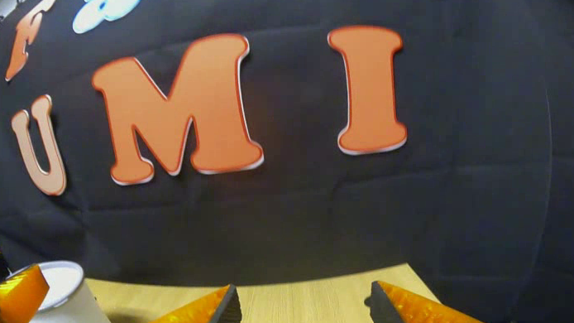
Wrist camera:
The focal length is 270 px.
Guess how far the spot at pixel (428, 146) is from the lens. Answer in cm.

46.9

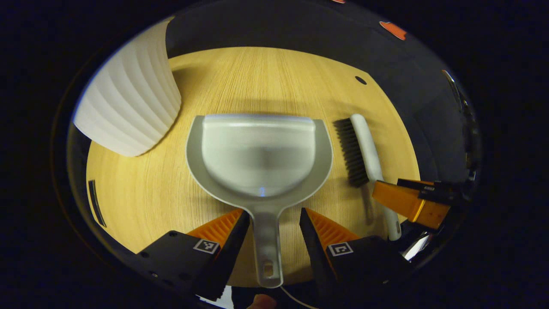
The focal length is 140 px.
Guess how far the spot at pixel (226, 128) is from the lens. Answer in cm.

17.8

